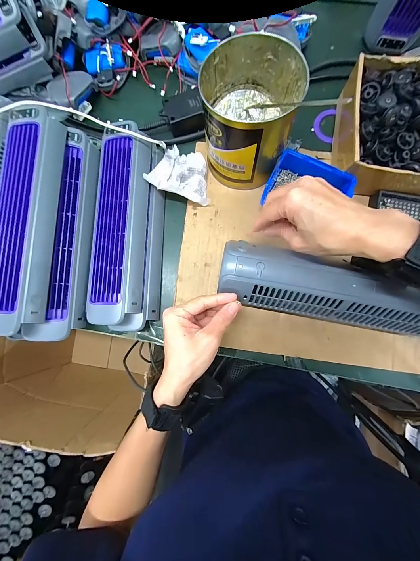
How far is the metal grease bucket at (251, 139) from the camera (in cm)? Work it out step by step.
Edges: (251, 32), (251, 189)
Actual span ≈ 21.7 cm
Span in the image = 189 − 32 = 157 px
Focal length ≈ 220 px
Depth = focal length × actual span ÷ span in the image = 220 × 21.7 ÷ 157 = 30.4 cm
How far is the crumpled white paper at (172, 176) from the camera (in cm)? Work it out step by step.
Edges: (143, 176), (209, 200)
Actual span ≈ 11.0 cm
Span in the image = √((209 − 143)² + (200 − 176)²) = 70 px
Depth = focal length × actual span ÷ span in the image = 220 × 11.0 ÷ 70 = 34.6 cm
